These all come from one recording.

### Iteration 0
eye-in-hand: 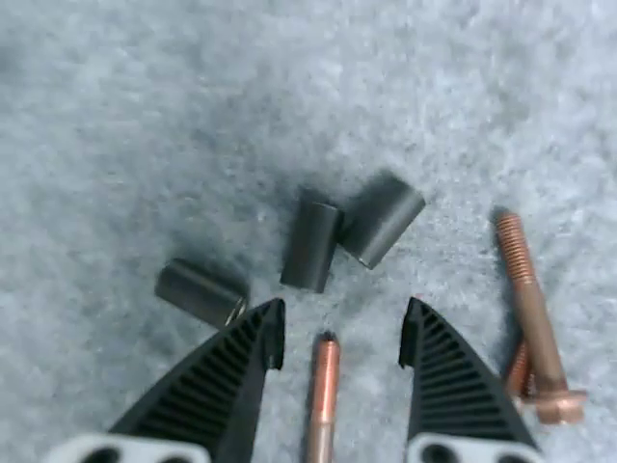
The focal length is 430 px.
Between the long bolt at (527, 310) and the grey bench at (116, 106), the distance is 0.19 m.
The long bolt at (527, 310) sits 0.16 m from the camera.

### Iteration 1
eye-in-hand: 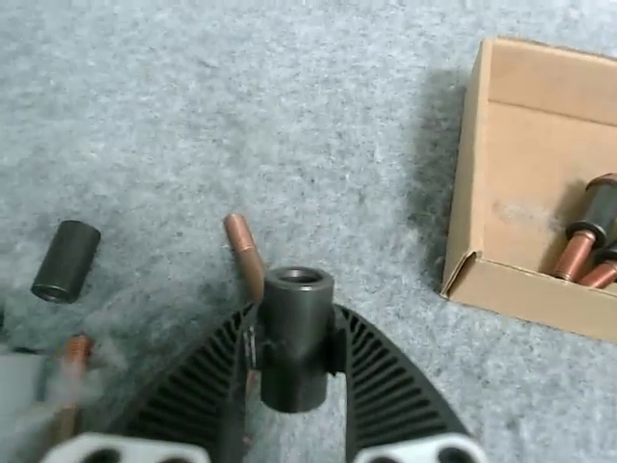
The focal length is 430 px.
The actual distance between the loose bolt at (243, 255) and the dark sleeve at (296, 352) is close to 0.09 m.
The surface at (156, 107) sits 0.26 m from the camera.

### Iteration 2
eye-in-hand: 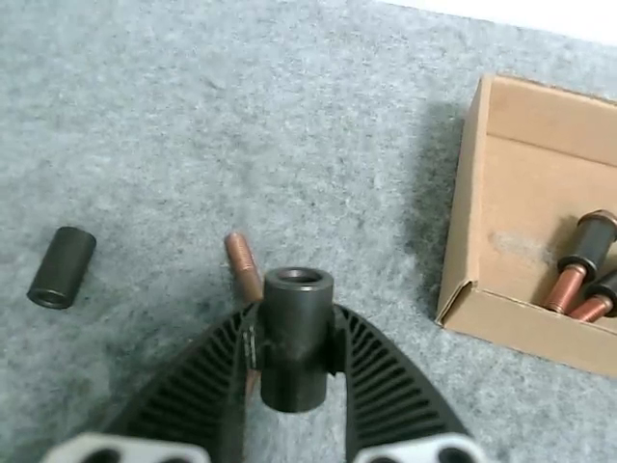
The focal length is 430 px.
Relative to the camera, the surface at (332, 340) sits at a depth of 0.12 m.
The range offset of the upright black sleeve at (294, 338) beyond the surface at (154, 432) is 0.04 m.
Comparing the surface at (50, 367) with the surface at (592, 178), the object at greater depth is the surface at (592, 178).

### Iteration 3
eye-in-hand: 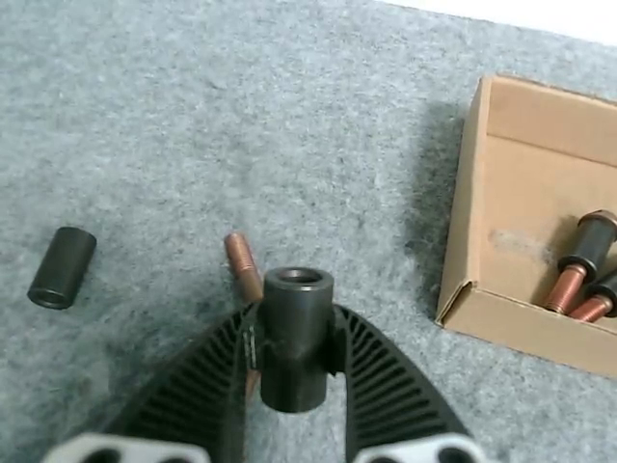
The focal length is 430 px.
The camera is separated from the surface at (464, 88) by 0.32 m.
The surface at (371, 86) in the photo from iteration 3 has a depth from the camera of 0.31 m.
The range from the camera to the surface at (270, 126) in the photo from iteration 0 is 0.19 m.

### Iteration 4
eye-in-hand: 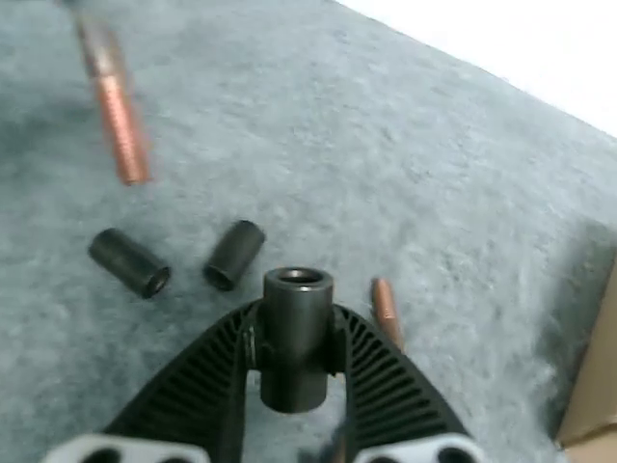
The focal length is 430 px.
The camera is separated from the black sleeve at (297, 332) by 0.11 m.
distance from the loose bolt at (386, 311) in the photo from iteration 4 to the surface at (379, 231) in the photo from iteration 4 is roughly 0.06 m
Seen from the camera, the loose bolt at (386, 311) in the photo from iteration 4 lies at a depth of 0.21 m.

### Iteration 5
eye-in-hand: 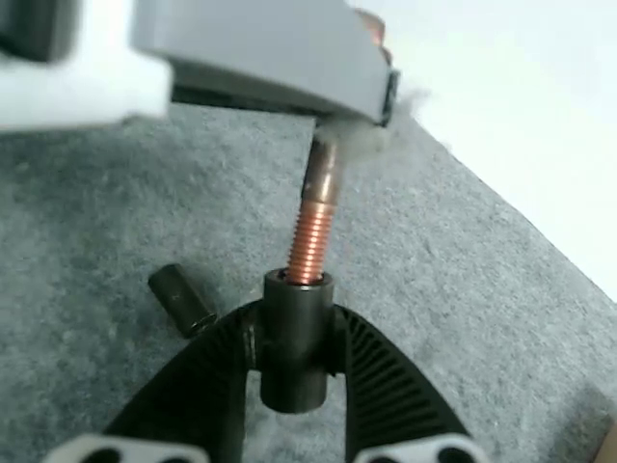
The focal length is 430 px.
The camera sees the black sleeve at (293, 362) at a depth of 0.11 m.
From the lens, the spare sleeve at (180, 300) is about 0.20 m away.
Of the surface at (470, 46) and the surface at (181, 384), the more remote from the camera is the surface at (470, 46).
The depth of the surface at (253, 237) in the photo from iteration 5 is 0.26 m.
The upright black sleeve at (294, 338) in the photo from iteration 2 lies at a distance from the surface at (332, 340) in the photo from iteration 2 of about 0.01 m.
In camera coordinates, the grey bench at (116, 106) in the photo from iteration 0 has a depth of 0.19 m.
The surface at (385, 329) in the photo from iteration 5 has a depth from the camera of 0.26 m.
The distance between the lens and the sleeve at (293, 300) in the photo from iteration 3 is 0.11 m.
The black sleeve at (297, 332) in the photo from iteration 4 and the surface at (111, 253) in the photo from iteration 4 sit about 0.12 m from each other.
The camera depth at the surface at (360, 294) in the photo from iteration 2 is 0.21 m.
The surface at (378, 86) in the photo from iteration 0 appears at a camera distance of 0.18 m.
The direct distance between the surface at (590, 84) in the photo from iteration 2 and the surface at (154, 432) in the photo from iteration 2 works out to 0.40 m.
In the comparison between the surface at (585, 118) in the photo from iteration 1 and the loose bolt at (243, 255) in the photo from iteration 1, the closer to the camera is the loose bolt at (243, 255) in the photo from iteration 1.
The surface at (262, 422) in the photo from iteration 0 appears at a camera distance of 0.17 m.
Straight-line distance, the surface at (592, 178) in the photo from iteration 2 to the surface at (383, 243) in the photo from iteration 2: 0.15 m.
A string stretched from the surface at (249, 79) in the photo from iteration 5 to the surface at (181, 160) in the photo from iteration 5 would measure 0.23 m.
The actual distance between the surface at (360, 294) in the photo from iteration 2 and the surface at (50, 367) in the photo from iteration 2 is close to 0.13 m.
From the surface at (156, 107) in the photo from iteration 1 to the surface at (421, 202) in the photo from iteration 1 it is 0.16 m.
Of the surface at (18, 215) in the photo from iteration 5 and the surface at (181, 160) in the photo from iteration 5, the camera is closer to the surface at (18, 215) in the photo from iteration 5.
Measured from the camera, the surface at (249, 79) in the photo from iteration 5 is 0.06 m away.
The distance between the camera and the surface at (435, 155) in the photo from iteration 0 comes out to 0.18 m.
